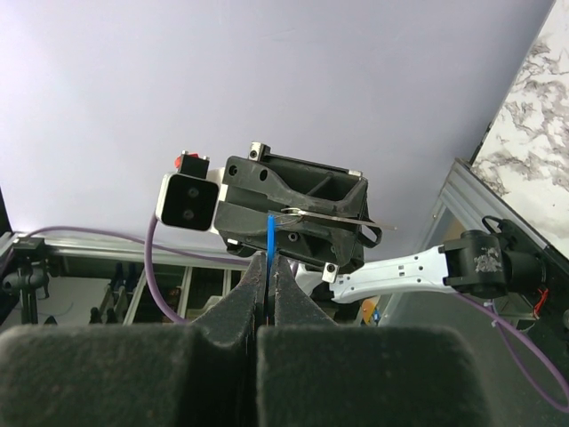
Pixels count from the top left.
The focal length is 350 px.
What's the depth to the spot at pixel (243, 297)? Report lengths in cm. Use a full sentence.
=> From where the picture was taken, the spot at pixel (243, 297) is about 9.5 cm away.
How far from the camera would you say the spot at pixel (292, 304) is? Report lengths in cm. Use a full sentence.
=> The spot at pixel (292, 304) is at a depth of 9.0 cm.
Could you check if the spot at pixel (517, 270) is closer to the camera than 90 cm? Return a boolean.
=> True
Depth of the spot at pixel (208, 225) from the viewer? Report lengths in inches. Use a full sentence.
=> The depth of the spot at pixel (208, 225) is 11.3 in.
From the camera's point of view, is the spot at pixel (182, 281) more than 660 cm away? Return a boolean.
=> False
